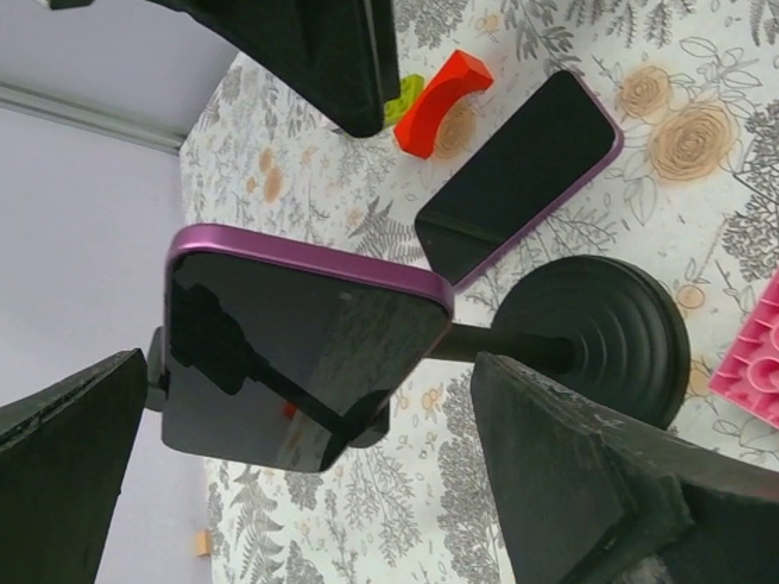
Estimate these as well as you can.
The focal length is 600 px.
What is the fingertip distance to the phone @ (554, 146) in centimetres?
27.1 centimetres
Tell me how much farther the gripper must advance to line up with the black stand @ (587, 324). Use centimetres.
10.9 centimetres
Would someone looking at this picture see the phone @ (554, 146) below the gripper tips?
no
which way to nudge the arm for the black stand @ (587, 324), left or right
right
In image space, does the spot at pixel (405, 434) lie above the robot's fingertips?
no
